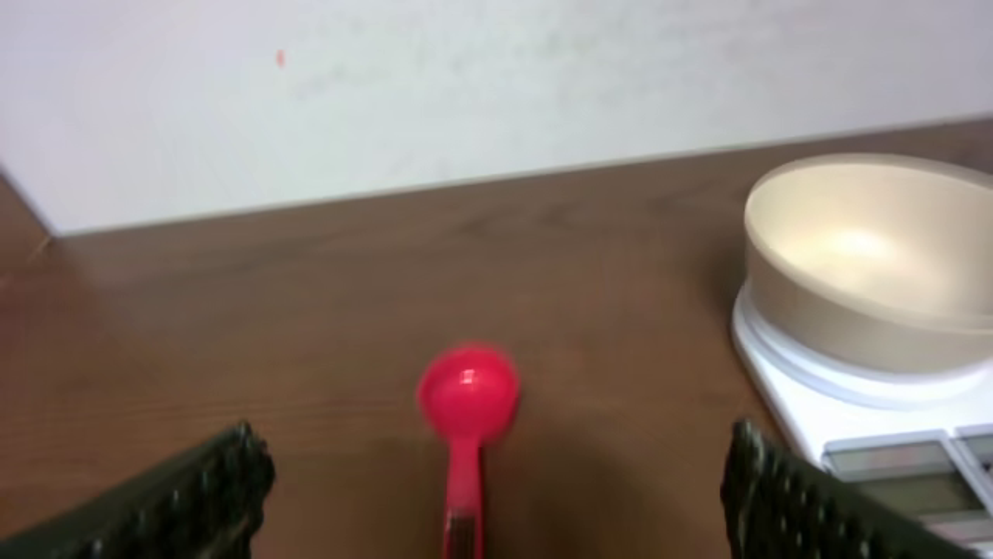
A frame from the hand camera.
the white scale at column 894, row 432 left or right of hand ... Right.
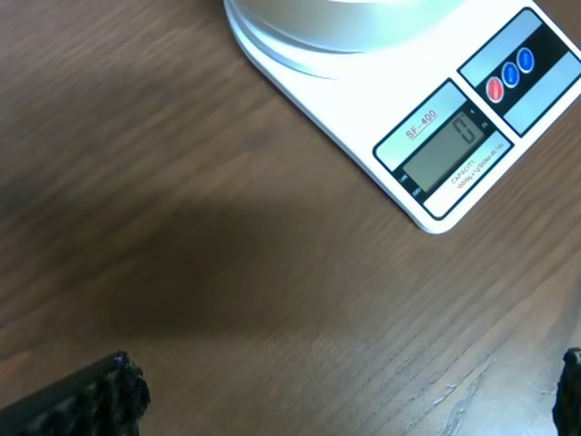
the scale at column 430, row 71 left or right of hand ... Right.
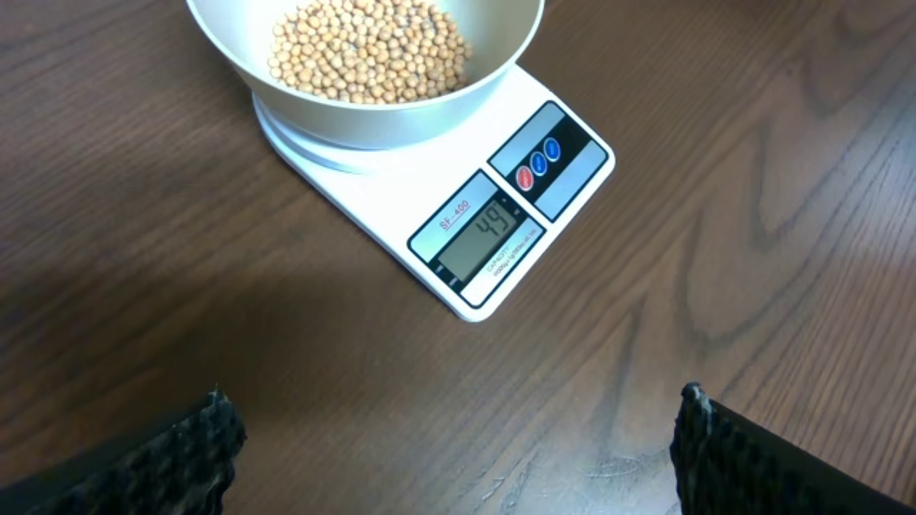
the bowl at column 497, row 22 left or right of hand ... Right.
